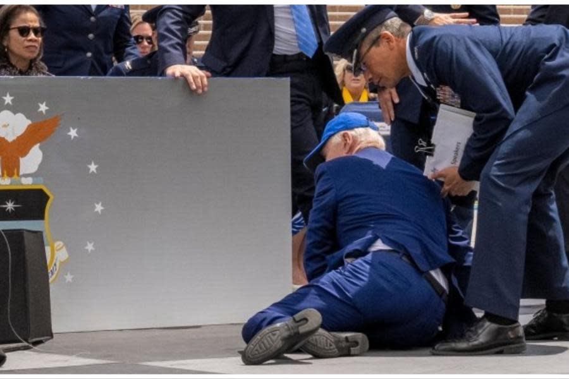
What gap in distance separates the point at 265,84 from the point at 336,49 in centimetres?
103

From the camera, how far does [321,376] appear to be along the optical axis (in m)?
7.96

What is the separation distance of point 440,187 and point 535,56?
2.47 ft

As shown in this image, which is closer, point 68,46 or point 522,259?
point 522,259

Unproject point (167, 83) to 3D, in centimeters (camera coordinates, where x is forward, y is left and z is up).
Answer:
(1102, 49, 45)

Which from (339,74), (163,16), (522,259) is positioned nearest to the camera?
(522,259)

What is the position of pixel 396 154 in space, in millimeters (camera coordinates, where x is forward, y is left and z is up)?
(11711, -502, 158)

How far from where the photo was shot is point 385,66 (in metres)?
9.93

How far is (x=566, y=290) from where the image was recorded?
9953 millimetres

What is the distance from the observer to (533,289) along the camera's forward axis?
1001 centimetres

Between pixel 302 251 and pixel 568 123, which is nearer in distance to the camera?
pixel 568 123

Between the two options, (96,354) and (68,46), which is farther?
(68,46)

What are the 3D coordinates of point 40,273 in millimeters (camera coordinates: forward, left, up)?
(9703, 908, -312)

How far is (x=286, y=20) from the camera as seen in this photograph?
470 inches

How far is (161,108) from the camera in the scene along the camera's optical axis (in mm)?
11000

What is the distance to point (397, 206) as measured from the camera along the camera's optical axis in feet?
32.0

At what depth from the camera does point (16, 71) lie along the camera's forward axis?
40.2ft

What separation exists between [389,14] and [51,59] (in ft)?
13.0

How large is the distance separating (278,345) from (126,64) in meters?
6.00

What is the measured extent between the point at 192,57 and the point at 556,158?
498 cm

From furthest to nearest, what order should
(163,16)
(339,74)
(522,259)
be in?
(339,74) > (163,16) > (522,259)

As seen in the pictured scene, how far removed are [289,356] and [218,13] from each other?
317cm

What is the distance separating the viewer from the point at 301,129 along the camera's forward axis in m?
12.0
